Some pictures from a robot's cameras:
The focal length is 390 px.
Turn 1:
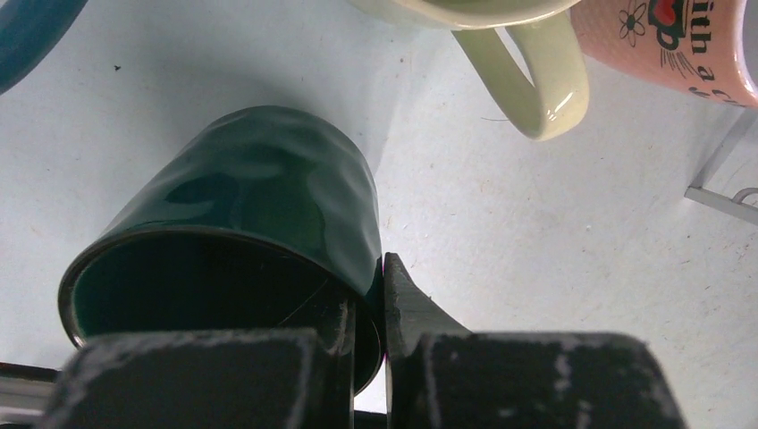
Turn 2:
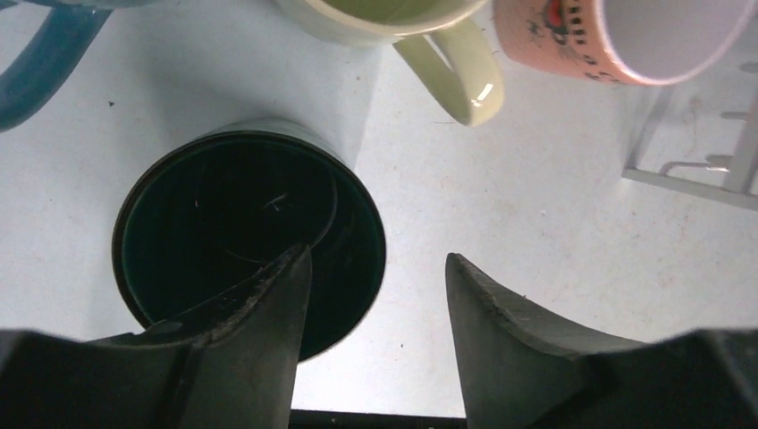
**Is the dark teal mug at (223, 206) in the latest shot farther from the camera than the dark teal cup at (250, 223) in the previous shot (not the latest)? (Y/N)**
Y

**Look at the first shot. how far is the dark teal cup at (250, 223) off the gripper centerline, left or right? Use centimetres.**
left: 2.8 centimetres

